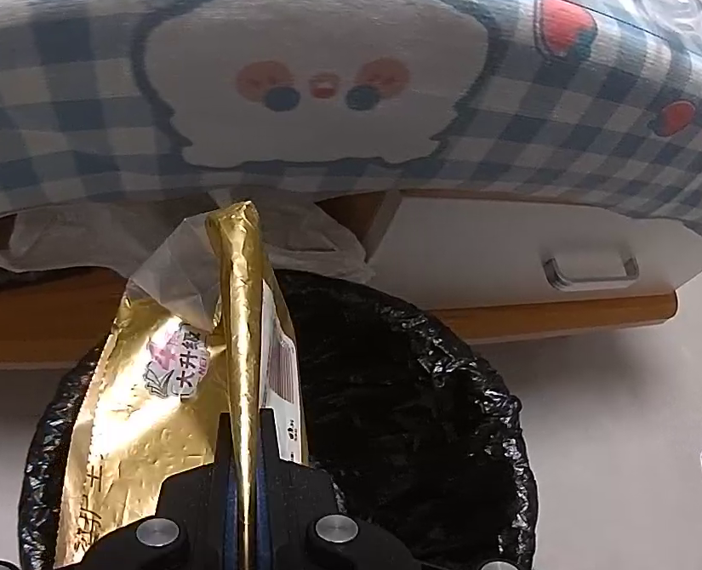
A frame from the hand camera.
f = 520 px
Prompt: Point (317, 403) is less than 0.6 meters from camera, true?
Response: yes

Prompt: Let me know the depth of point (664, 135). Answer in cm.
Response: ~19.2 centimeters

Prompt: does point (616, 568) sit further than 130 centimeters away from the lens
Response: no

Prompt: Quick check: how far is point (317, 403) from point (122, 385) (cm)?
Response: ~28.7 centimeters

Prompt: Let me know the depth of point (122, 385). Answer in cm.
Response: ~11.5 centimeters

